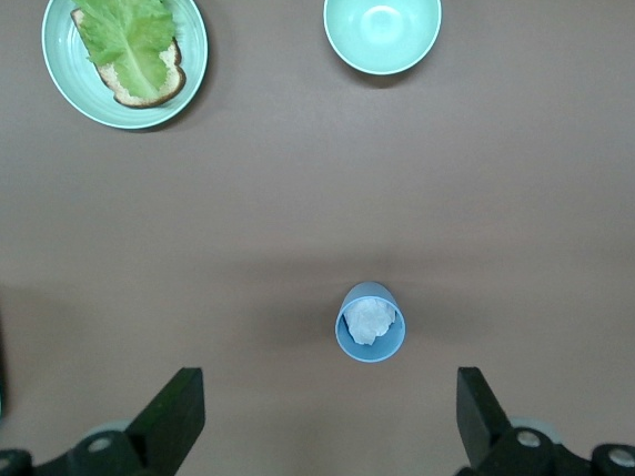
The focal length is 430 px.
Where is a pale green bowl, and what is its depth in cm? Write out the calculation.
Location: (383, 4)
Edges: (324, 13), (441, 13)
Size in the image = 441 - 324 = 117 px
Actual size ~ 13.7 cm
Depth = focal length * actual size / size in the image = 430 * 13.7 / 117 = 50.4 cm
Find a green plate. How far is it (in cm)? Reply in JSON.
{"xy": [74, 76], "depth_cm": 53.6}
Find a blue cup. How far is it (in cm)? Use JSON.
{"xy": [389, 343], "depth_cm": 52.4}
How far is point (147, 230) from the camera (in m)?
0.578
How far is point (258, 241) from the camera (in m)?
0.581
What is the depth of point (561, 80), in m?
0.557
